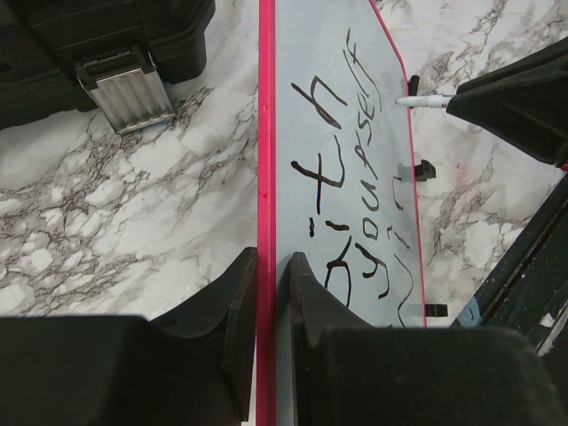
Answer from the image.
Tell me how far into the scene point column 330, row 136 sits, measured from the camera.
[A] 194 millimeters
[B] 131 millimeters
A
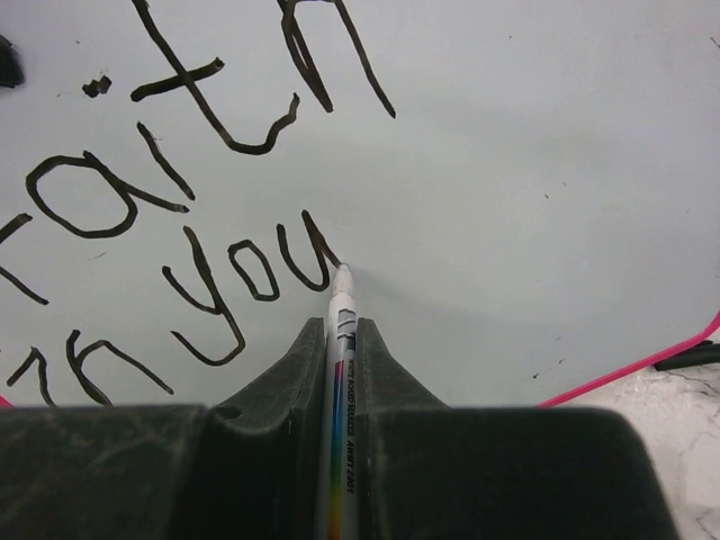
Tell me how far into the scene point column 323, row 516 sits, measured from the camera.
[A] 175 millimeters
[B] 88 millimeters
B
